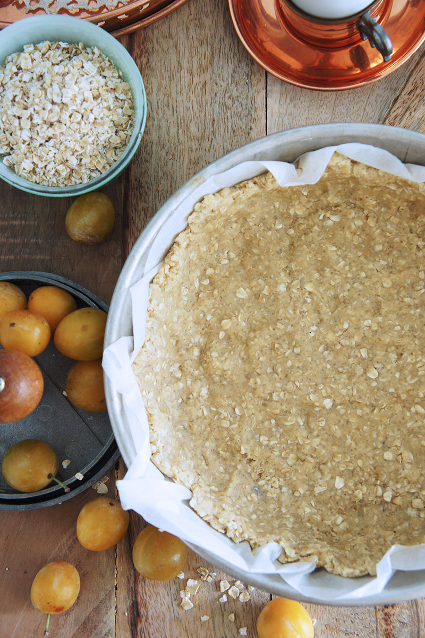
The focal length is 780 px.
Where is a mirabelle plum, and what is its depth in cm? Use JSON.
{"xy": [158, 554], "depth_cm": 42.9}
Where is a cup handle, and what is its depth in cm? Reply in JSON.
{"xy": [375, 35], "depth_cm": 42.0}
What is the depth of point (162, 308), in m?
0.433
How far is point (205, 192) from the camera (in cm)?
41.8
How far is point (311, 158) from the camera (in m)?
0.409
